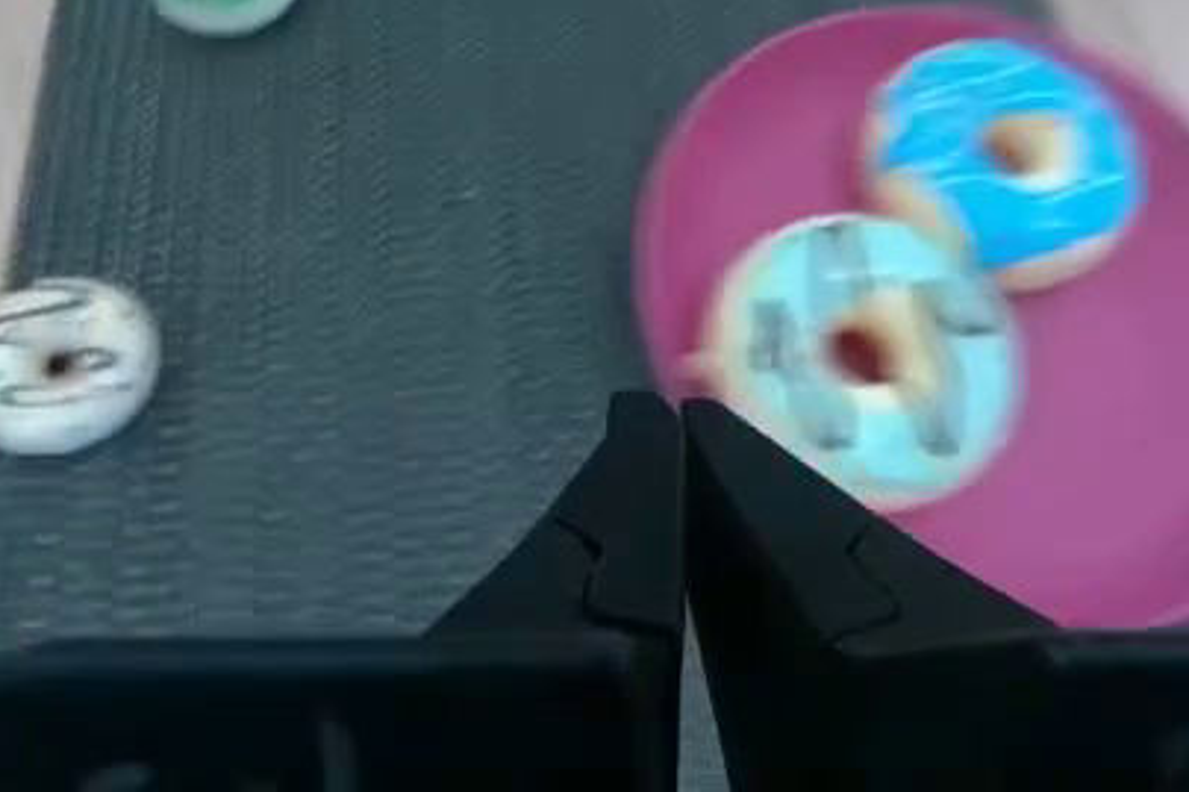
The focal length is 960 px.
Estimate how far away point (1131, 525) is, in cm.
25.9
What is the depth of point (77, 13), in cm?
32.6
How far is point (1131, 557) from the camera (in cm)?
25.2
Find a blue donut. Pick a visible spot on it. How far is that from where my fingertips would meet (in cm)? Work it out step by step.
Where the fingertips would meet: pixel (678, 430), depth ≈ 10.9 cm
Blue donut: pixel (972, 86), depth ≈ 29.6 cm
Ahead = object depth − fingertip depth = 29.6 − 10.9 = 18.7 cm
Right of the fingertips ≈ 10.9 cm
Down from the fingertips ≈ -7.4 cm
Distance = √(ahead² + right² + down²) = √(18.7² + 10.9² + (-7.4)²) = 22.9 cm
